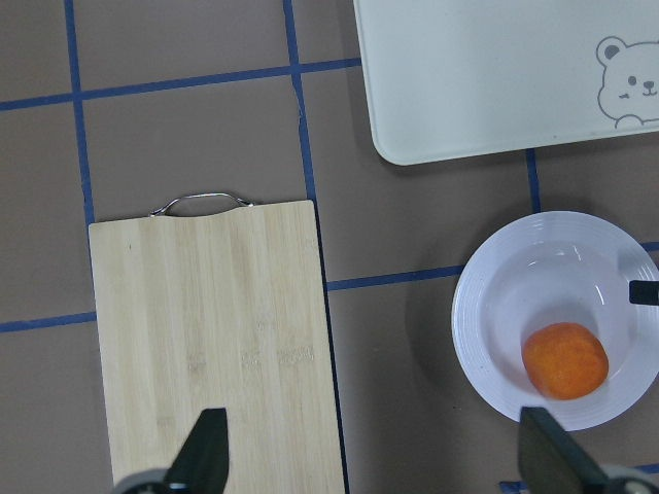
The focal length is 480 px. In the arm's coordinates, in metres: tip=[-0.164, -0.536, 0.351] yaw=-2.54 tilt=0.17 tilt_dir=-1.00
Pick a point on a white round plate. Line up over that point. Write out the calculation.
White round plate: at (557, 267)
Going straight down, the gripper lands at: (345, 321)
Error right in the picture: about 0.225 m
Error up in the picture: about 0.053 m
Picture right, in the arm's axes = (cos(yaw), sin(yaw)) = (cos(-2.54), sin(-2.54)) = (-0.824, -0.566)
Picture up, in the arm's axes = (-sin(yaw), cos(yaw)) = (0.566, -0.824)
Move = error right * picture right + error up * picture up = 0.225 * (-0.824, -0.566) + 0.053 * (0.566, -0.824) = (-0.155, -0.171) m
Target = tip + move = (-0.164, -0.536) + (-0.155, -0.171) = (-0.319, -0.707) m
Distance to move = sqrt((-0.155)^2 + (-0.171)^2) = 0.231 m
Lined up before moving (within 0.02 m)? 0.231 >= 0.02, so no
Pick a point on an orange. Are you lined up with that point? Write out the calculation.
Orange: at (566, 360)
Going straight down, the gripper lands at: (345, 321)
Error right in the picture: about 0.205 m
Error up in the picture: about -0.035 m
Picture right, in the arm's axes = (cos(yaw), sin(yaw)) = (cos(-2.54), sin(-2.54)) = (-0.824, -0.566)
Picture up, in the arm's axes = (-sin(yaw), cos(yaw)) = (0.566, -0.824)
Move = error right * picture right + error up * picture up = 0.205 * (-0.824, -0.566) + (-0.035) * (0.566, -0.824) = (-0.189, -0.087) m
Target = tip + move = (-0.164, -0.536) + (-0.189, -0.087) = (-0.353, -0.623) m
Distance to move = sqrt((-0.189)^2 + (-0.087)^2) = 0.208 m
Lined up (within 0.02 m)? 0.208 >= 0.02, so no
